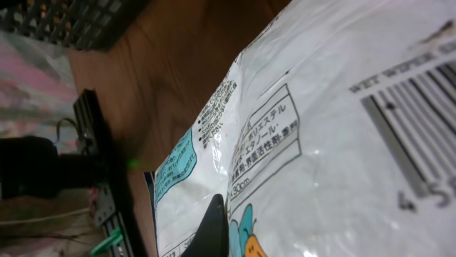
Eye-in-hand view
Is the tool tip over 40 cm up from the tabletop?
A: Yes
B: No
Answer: B
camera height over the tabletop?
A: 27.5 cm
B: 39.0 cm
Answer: A
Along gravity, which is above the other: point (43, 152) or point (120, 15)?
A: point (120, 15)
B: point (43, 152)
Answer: B
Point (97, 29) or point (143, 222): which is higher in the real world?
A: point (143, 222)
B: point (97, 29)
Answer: B
